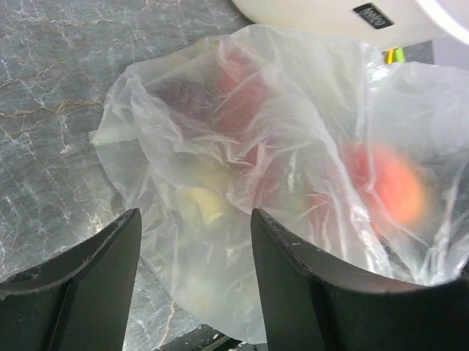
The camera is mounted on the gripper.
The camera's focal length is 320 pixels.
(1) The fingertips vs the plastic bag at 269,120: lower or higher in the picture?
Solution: lower
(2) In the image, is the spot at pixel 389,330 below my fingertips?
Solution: yes
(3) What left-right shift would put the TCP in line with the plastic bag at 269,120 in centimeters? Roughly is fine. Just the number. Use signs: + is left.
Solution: -4
